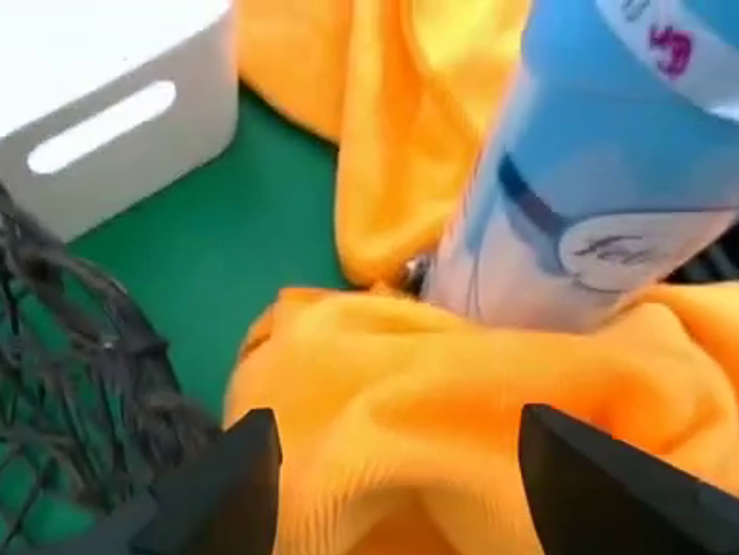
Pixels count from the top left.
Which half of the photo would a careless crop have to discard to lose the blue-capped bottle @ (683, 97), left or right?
Right
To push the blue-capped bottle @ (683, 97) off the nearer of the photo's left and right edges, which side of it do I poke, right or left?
Left
